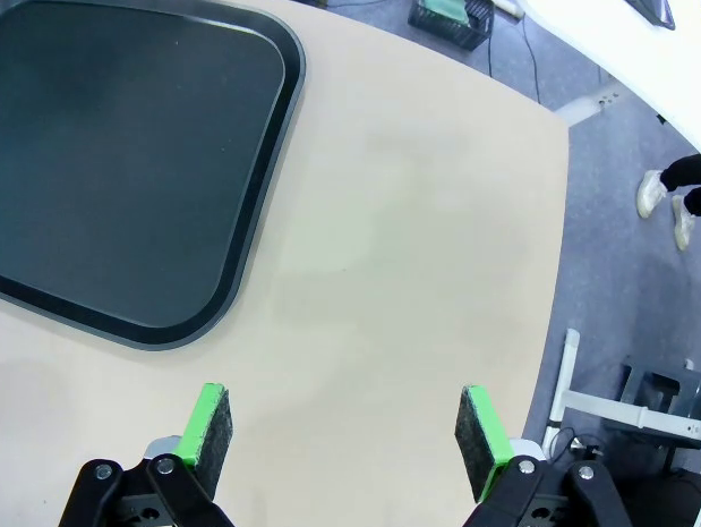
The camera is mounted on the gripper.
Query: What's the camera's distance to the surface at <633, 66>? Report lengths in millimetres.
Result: 431
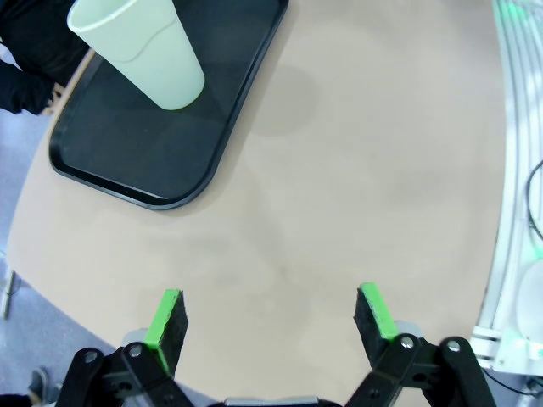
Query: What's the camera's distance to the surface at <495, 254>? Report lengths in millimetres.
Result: 366
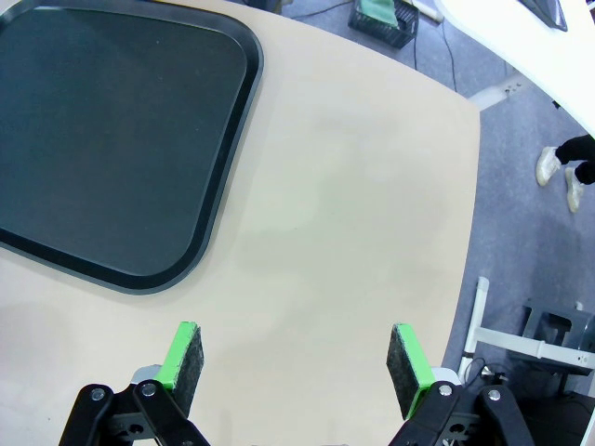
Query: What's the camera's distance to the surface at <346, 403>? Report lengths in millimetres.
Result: 296
